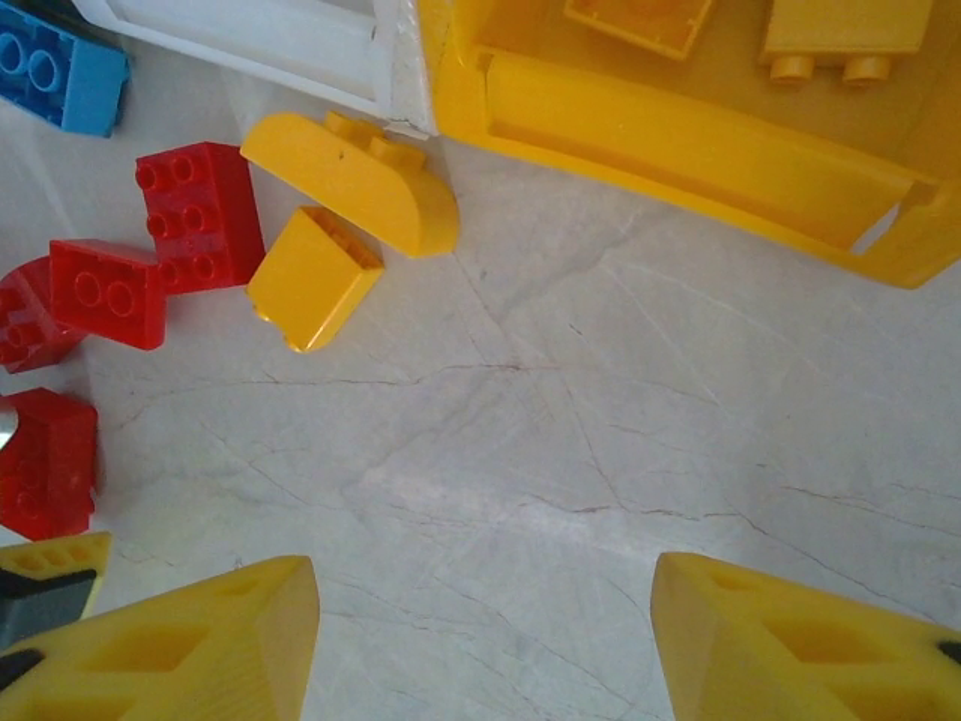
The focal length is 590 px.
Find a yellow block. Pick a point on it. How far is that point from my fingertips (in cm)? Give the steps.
Where the fingertips would meet: at (482, 585), depth ≈ 9.3 cm
Yellow block: at (371, 179), depth ≈ 16.2 cm
Forward = object depth - fingertip depth = 16.2 - 9.3 = 6.9 cm
Right of the fingertips ≈ -3.0 cm
Down from the fingertips ≈ -8.6 cm
Straight-line distance = √(forward² + right² + down²) = √(6.9² + (-3.0)² + (-8.6)²) = 11.4 cm
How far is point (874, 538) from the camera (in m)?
0.170
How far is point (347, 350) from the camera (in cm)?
21.3
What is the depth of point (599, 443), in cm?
19.1
